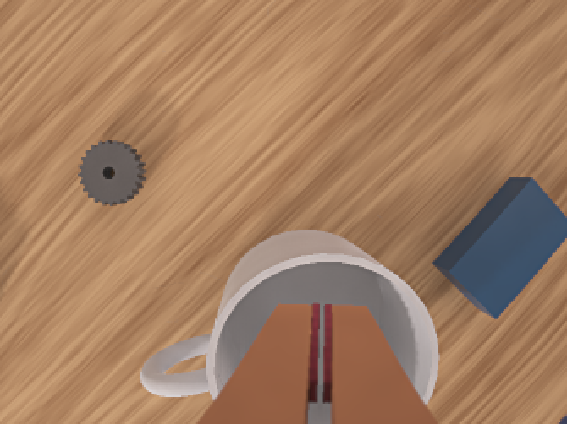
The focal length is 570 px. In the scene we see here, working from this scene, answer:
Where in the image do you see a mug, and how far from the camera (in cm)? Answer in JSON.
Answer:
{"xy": [302, 289], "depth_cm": 30.3}

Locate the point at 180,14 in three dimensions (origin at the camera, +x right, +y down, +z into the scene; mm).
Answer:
(-58, -108, 294)

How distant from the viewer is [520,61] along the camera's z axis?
30.4 centimetres

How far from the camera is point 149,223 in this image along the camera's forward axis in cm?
30.1

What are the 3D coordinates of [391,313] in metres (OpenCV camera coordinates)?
(0.055, 0.053, 0.285)

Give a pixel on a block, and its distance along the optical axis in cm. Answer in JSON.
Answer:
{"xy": [505, 245], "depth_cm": 28.1}

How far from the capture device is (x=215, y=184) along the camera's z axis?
30.1 centimetres

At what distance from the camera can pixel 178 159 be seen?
0.300 meters

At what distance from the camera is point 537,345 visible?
316mm

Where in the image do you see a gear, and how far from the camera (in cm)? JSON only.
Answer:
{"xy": [100, 173], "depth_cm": 28.3}

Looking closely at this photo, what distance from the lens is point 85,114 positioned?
296mm

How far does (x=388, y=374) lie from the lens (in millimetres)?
75

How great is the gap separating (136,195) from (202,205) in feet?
0.120

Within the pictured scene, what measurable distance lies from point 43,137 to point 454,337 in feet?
0.853

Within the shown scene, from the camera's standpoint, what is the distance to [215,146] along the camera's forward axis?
300 mm
